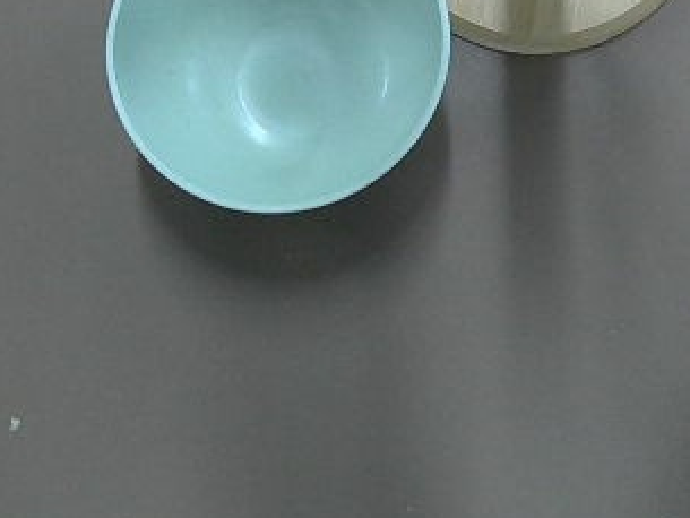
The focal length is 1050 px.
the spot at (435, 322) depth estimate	43.6 centimeters
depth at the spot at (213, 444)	44.3 centimeters
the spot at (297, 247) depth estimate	44.6 centimeters
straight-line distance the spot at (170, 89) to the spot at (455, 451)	18.6 centimeters
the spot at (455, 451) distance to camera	43.0 centimeters
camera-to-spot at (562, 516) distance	42.3 centimeters
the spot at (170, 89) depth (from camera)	42.5 centimeters
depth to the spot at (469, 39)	44.2 centimeters
